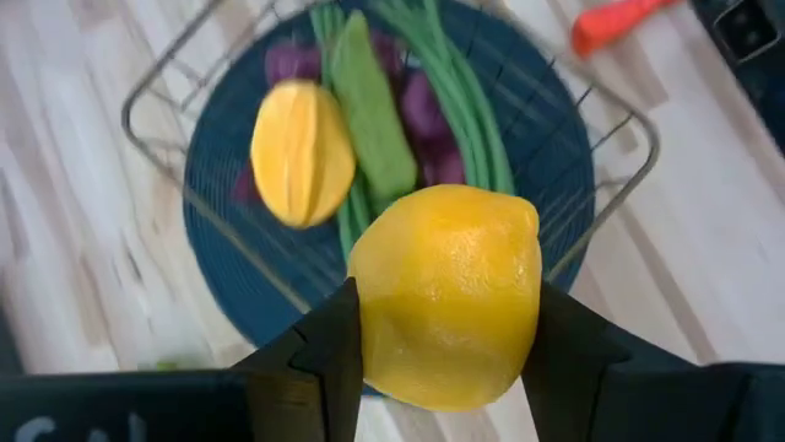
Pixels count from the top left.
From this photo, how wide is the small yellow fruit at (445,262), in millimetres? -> 40
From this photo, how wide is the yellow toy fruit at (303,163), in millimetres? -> 69
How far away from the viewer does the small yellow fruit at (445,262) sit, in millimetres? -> 84
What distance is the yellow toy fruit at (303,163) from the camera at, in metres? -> 0.264
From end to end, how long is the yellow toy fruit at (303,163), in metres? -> 0.101
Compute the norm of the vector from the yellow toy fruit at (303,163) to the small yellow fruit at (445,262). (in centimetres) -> 20.0
